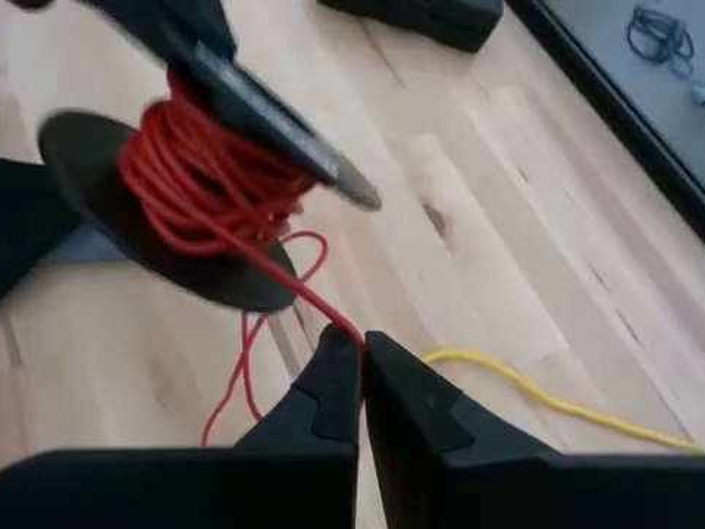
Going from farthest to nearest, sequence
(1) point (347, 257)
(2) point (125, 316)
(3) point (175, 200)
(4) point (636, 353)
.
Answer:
(4) point (636, 353)
(1) point (347, 257)
(2) point (125, 316)
(3) point (175, 200)

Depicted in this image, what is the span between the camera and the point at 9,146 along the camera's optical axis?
24.6 cm

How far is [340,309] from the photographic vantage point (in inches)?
10.48

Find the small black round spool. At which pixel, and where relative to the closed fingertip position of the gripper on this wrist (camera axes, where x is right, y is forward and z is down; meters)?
(163, 199), offset (-0.050, 0.006, -0.036)

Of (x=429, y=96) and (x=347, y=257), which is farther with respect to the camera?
(x=429, y=96)

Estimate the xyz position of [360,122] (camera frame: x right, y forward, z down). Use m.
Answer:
(0.005, 0.337, -0.100)

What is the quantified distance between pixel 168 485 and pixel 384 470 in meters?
0.058

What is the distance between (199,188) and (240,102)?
23mm

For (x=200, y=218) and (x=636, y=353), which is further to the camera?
(x=636, y=353)

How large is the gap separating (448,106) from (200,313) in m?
0.253

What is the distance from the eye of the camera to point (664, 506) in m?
0.038

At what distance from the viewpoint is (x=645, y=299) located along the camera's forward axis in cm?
34.8

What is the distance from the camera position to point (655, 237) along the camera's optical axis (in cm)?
38.3

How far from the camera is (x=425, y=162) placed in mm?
340

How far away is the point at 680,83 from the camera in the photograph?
2.151m

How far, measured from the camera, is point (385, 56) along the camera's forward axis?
0.379 meters

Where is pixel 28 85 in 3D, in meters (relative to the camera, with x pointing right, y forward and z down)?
(-0.192, 0.266, -0.106)

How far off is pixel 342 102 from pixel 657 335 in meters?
0.270
